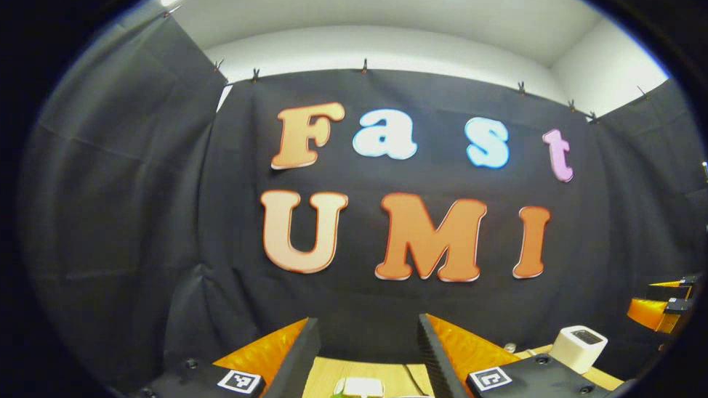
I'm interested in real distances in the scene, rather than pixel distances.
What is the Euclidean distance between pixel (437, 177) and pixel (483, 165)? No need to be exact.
14cm

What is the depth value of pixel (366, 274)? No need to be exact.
57cm

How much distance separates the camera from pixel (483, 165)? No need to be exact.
55cm

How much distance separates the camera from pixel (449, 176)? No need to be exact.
56cm

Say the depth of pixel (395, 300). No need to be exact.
55cm

